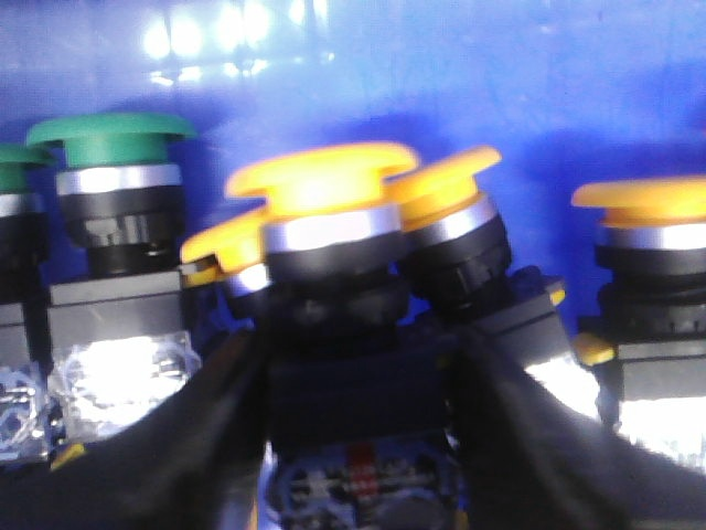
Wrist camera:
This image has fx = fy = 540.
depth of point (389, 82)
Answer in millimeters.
155 millimeters
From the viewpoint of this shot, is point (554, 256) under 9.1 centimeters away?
no
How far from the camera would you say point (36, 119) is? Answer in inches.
6 inches
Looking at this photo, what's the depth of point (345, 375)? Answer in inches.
4 inches
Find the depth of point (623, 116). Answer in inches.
6 inches
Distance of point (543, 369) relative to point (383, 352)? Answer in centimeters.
5 centimeters
